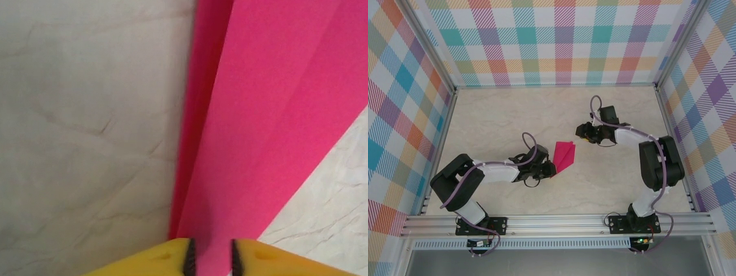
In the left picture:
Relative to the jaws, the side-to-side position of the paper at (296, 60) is 30 mm to the right.
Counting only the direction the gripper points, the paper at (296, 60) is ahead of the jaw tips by 44 mm.
